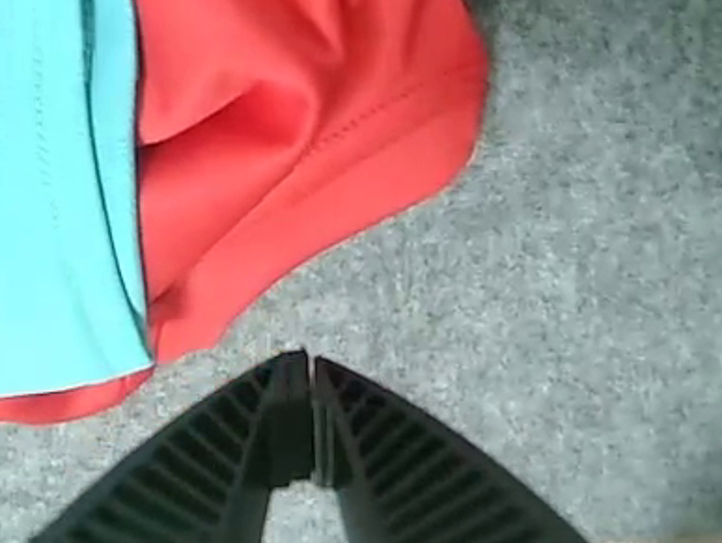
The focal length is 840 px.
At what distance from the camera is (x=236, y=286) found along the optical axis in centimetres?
21.4

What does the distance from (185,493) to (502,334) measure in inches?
5.66

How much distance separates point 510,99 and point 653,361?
7.9 centimetres

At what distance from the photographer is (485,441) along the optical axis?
9.38 inches

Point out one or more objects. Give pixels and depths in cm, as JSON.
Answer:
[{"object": "red shirt", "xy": [308, 62], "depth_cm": 16.2}]

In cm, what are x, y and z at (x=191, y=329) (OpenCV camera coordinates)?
(-4.5, 1.5, 22.6)

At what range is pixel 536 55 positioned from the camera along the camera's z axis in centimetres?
21.1

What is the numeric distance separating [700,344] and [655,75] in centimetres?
7.1

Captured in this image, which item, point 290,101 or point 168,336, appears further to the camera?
point 168,336

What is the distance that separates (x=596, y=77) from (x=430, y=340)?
8.3 centimetres

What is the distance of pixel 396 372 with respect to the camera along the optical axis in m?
0.239

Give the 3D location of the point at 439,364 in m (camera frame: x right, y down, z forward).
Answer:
(0.022, 0.026, 0.236)

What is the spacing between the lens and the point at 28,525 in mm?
270

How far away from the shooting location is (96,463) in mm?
260

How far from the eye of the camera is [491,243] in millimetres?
225

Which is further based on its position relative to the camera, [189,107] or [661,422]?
[661,422]

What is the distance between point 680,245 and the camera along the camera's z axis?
8.59 inches

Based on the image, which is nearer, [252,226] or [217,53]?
[217,53]
